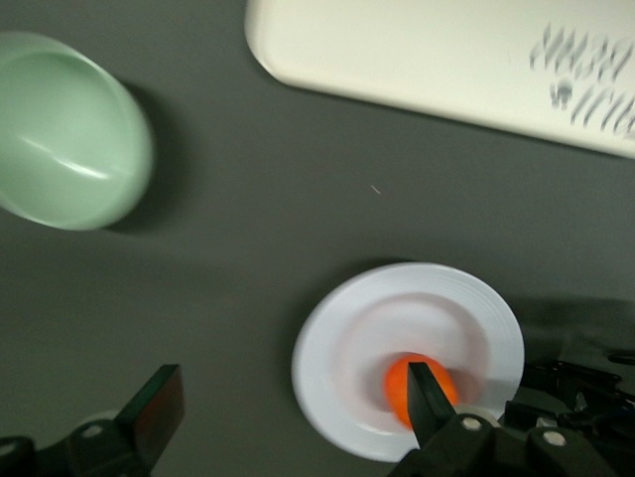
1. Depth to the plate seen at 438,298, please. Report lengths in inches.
I'd estimate 14.3 in.
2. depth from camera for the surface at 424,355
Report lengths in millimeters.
I'd say 392 mm.
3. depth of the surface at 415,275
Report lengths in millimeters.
346 mm from the camera.
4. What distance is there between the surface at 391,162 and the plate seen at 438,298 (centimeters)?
It comes to 13.5 cm.
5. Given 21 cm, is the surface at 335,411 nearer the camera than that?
No
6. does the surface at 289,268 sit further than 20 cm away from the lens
Yes
